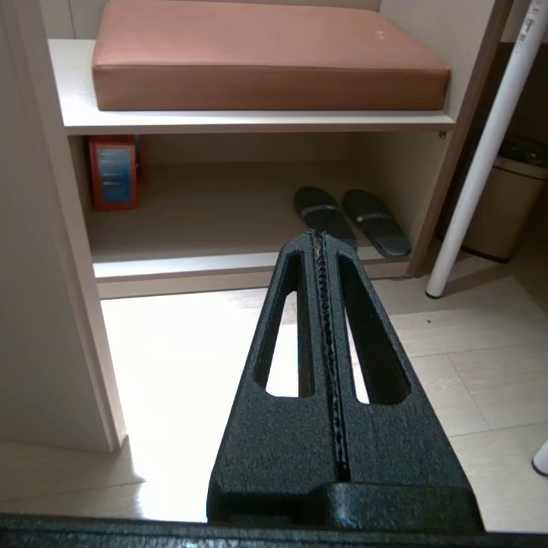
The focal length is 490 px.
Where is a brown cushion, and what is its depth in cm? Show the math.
Pixel: (203, 55)
Opposite edges: (94, 55), (436, 55)
Size in pixels = 436 - 94 = 342 px
Actual size ≈ 69.1 cm
Distance = focal length × actual size / size in pixels = 490 × 69.1 / 342 = 99.0 cm
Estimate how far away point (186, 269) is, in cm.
116.7
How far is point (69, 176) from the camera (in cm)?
54.4
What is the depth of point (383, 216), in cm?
130.5
